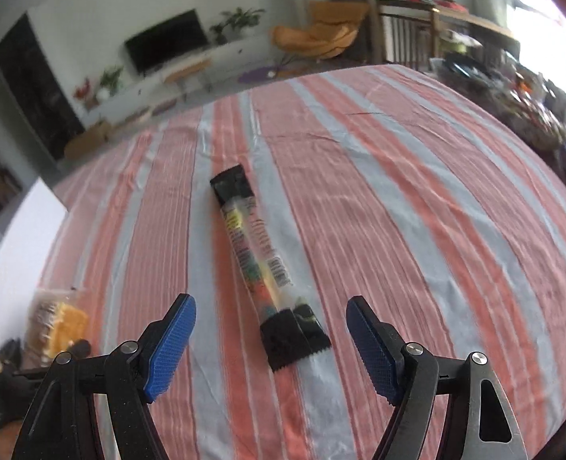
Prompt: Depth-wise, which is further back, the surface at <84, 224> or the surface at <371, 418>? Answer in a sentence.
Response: Comparing the surface at <371, 418> and the surface at <84, 224>, the more distant object is the surface at <84, 224>.

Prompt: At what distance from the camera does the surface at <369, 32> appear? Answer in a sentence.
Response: The z-distance from the camera to the surface at <369, 32> is 174 cm.

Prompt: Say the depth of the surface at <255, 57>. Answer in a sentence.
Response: Seen from the camera, the surface at <255, 57> lies at a depth of 222 cm.

